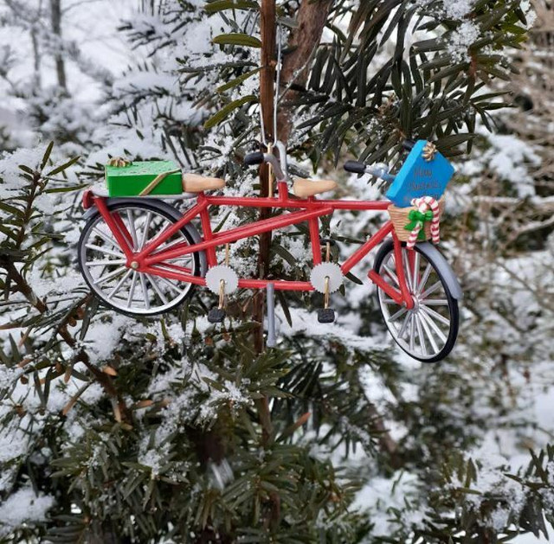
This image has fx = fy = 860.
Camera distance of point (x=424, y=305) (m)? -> 0.34 meters
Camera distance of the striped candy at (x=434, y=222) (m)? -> 0.32 meters
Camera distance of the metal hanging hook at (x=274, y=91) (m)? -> 0.35 meters
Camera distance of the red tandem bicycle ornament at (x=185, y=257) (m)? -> 0.36 meters
